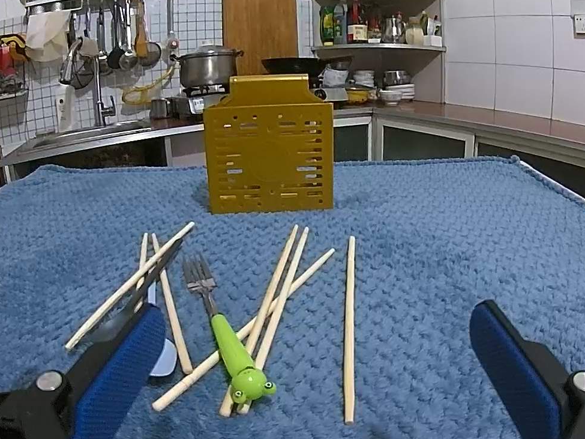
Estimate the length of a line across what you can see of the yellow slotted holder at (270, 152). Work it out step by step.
Actual size ≈ 15.2 cm
Opposite edges: (205, 145), (333, 139)
Size in pixels = √((333 - 205)² + (145 - 139)²) = 128 px
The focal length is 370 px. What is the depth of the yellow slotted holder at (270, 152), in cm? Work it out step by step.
Depth = focal length · actual size / size in pixels = 370 · 15.2 / 128 = 43.9 cm
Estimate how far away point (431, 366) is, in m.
0.20
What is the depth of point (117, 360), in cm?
7.4
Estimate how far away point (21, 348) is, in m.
0.19
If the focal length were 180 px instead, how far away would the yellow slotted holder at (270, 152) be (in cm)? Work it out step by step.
Depth = focal length · actual size / size in pixels = 180 · 15.2 / 128 = 21.4 cm
